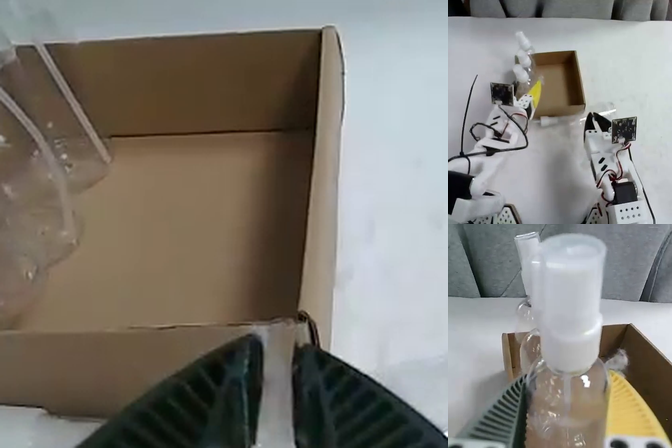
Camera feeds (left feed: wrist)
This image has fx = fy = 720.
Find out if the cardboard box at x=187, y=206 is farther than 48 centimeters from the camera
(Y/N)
N

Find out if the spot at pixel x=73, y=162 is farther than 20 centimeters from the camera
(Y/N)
Y

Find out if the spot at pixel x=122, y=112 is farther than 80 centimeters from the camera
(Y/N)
N

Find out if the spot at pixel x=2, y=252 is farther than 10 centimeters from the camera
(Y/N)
Y

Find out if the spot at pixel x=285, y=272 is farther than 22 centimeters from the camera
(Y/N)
Y

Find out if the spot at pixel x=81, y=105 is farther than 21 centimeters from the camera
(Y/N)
Y

